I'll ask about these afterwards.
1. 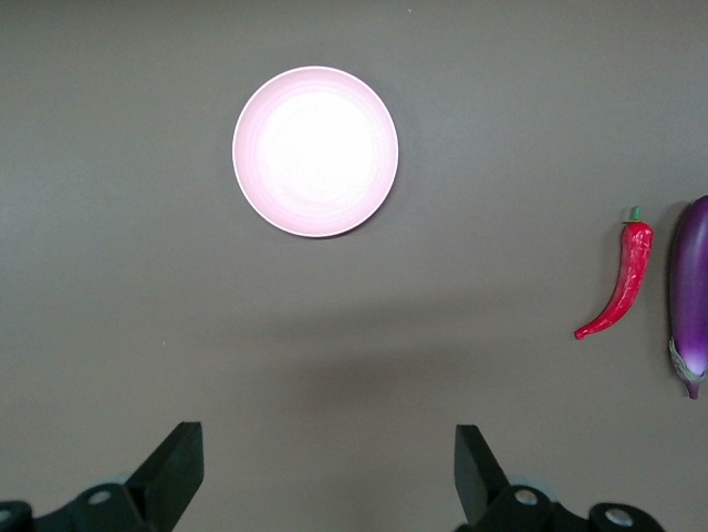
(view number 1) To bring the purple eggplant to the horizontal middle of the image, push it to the left.
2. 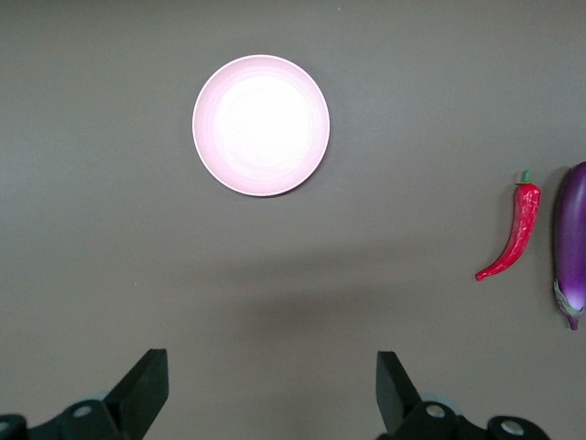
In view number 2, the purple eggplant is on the right.
